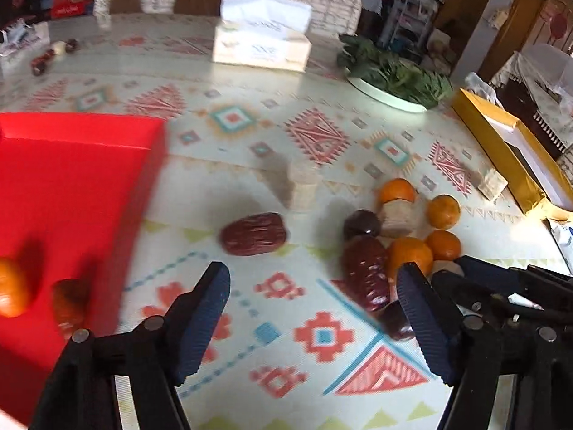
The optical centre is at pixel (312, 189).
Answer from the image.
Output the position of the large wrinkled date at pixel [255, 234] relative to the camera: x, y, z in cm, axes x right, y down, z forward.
(-3.6, 2.7, 16.8)
